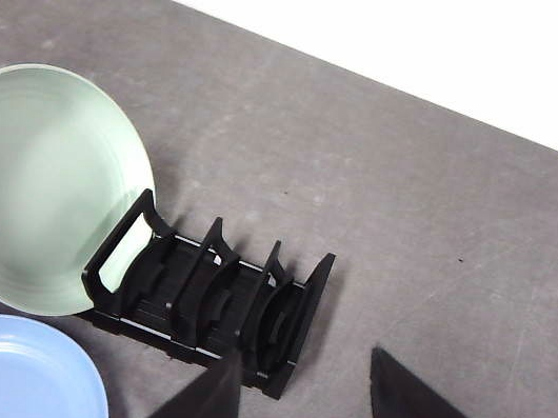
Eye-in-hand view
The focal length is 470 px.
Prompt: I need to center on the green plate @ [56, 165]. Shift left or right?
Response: left

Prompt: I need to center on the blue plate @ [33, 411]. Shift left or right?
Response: left

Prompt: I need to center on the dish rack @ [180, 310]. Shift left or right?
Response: left

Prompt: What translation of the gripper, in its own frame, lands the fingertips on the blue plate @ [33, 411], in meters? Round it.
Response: 0.21 left, 0.18 down, 0.20 forward

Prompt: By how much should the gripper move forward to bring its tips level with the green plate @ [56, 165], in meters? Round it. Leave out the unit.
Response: 0.30

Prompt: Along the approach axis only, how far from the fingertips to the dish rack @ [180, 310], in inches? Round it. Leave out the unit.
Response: 11

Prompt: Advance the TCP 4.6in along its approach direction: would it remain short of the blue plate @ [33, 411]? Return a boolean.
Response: true

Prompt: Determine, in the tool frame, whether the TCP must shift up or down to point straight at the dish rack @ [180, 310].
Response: down

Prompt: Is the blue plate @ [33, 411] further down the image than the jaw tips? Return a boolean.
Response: true

